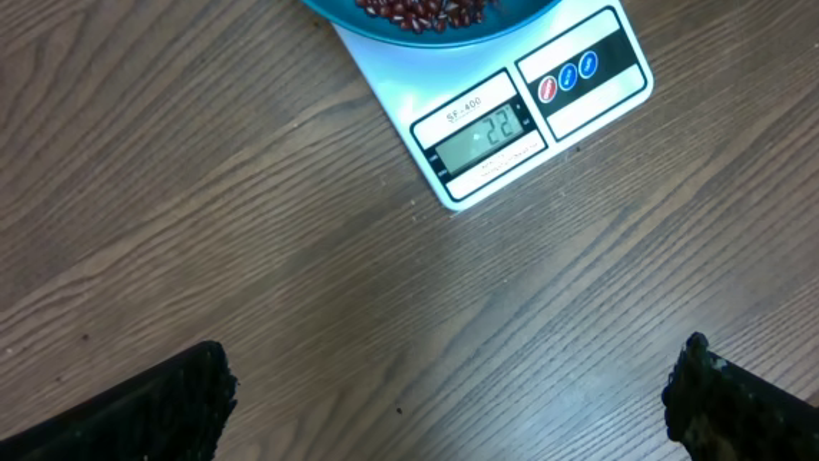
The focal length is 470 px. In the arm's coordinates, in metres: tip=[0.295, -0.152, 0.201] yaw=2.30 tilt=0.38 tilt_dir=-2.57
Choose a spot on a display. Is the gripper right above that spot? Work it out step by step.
Display: at (497, 129)
Going straight down, the gripper lands at: (438, 230)
Offset right in the picture: about 0.035 m
Offset up in the picture: about 0.065 m
Picture right, in the arm's axes = (cos(yaw), sin(yaw)) = (cos(2.30), sin(2.30)) = (-0.666, 0.746)
Picture up, in the arm's axes = (-sin(yaw), cos(yaw)) = (-0.746, -0.666)
Move = offset right * picture right + offset up * picture up = 0.035 * (-0.666, 0.746) + 0.065 * (-0.746, -0.666) = (-0.072, -0.017) m
New position = tip + move = (0.295, -0.152) + (-0.072, -0.017) = (0.223, -0.169) m
Length of the move = sqrt((-0.072)^2 + (-0.017)^2) = 0.074 m
Lined up (within 0.02 m)? 0.074 >= 0.02, so no
